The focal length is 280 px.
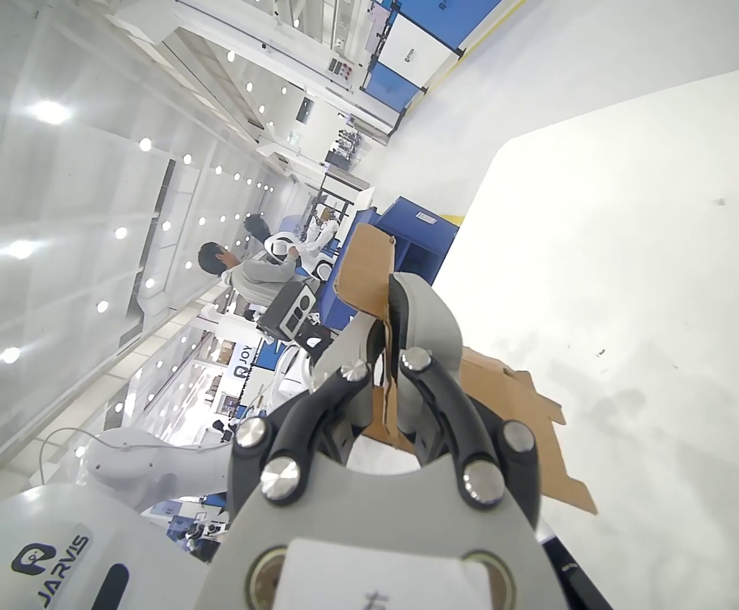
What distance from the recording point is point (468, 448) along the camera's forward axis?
6.2 centimetres

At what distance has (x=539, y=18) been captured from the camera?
87.18 inches

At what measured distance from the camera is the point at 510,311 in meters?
0.493

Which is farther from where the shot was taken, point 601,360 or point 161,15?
point 161,15

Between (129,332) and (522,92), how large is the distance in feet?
20.831

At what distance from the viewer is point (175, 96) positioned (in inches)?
155.59

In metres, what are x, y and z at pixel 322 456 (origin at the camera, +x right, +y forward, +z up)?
(-0.013, 0.064, -0.041)

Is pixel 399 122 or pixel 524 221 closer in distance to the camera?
pixel 524 221

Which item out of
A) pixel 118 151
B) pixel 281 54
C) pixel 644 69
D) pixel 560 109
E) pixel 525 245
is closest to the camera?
pixel 525 245

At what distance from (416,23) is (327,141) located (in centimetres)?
317.1

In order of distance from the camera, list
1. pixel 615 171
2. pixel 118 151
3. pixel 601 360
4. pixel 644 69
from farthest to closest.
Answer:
pixel 118 151, pixel 644 69, pixel 615 171, pixel 601 360

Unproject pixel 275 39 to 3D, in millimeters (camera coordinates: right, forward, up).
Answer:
(-1553, 3891, 3691)

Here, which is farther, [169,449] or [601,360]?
[169,449]

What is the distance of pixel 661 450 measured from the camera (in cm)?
24.8

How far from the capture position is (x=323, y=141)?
6310mm

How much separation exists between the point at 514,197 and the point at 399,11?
15.047ft

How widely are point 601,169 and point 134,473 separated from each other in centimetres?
88.8

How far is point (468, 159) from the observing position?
8.116 feet

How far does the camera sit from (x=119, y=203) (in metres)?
3.575

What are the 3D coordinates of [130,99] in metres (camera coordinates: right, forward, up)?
(-3.225, 3.223, 2.427)

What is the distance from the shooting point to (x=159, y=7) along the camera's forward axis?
2.727 meters

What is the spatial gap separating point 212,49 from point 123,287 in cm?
389.3

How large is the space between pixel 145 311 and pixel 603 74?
6.621 metres
